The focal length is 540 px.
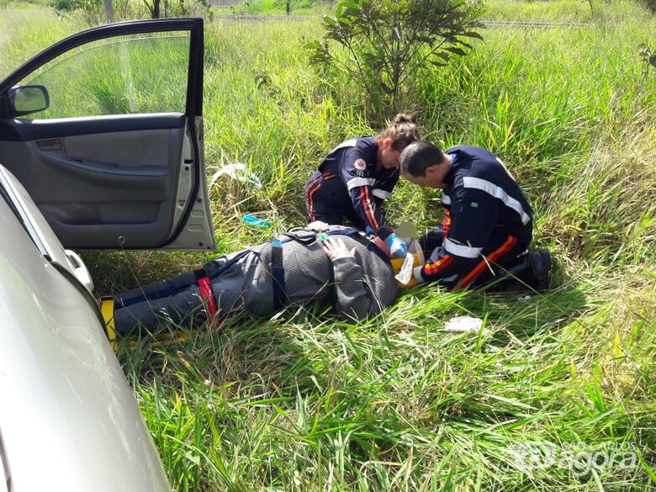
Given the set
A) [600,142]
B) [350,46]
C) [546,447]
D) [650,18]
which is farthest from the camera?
[650,18]

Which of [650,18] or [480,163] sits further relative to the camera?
[650,18]

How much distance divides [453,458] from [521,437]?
290 mm

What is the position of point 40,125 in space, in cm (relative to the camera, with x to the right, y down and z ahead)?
(-151, -63, 284)

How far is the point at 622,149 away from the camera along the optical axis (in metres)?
3.86

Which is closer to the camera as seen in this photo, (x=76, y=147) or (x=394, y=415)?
(x=394, y=415)

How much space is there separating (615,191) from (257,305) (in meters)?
2.50

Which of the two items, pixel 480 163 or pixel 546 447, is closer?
pixel 546 447

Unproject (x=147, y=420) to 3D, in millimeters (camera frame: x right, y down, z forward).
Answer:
(-678, 654, 2037)

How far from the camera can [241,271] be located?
9.48 ft

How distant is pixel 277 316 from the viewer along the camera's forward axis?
112 inches

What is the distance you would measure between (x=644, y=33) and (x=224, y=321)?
591 centimetres

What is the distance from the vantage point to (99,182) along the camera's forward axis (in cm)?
295

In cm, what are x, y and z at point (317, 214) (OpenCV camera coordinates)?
(-7, -23, 386)

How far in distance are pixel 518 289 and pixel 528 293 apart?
9 centimetres

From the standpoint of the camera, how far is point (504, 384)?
233cm

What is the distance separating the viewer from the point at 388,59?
15.4 feet

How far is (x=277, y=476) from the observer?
1947mm

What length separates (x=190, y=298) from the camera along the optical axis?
110 inches

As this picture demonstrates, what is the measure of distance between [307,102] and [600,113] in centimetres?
250

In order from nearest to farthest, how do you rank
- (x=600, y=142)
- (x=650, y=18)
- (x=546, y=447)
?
(x=546, y=447) → (x=600, y=142) → (x=650, y=18)

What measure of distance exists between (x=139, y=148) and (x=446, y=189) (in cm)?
178

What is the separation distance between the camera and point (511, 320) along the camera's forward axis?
2.88 meters
